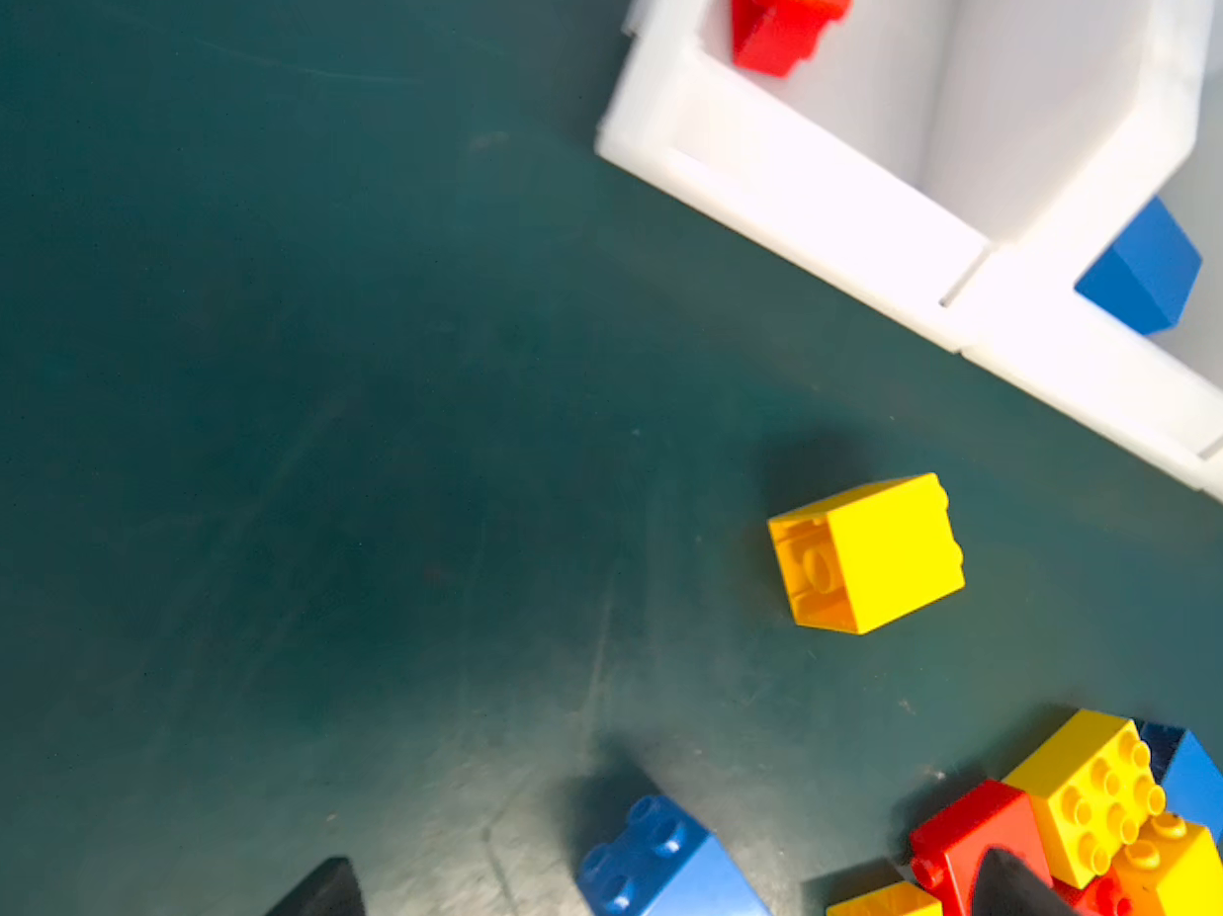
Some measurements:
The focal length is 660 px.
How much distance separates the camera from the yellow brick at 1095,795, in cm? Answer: 21.9cm
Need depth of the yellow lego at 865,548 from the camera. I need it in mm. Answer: 180mm
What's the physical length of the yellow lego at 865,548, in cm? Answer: 4.9cm
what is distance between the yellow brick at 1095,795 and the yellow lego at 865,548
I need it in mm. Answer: 126mm
